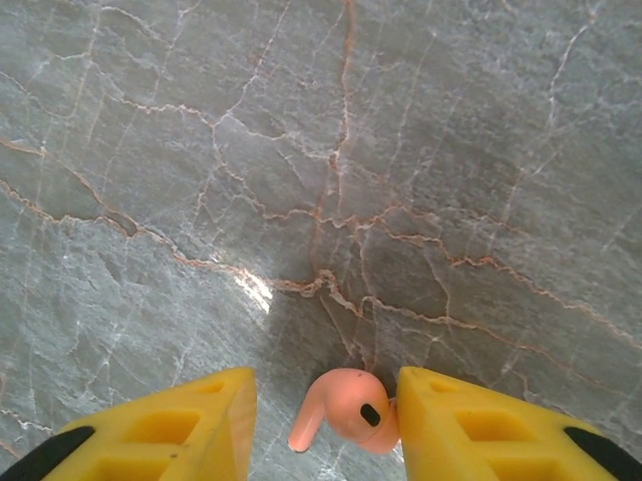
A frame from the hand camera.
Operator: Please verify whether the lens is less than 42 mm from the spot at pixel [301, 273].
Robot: Nope
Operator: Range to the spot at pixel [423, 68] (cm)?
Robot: 8.1 cm
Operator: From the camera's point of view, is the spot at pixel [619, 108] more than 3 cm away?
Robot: Yep
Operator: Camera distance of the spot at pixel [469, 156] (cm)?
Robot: 8.2 cm
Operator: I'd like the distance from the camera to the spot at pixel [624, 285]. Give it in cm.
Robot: 7.8 cm
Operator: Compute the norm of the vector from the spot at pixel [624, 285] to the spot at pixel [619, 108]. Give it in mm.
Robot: 35 mm
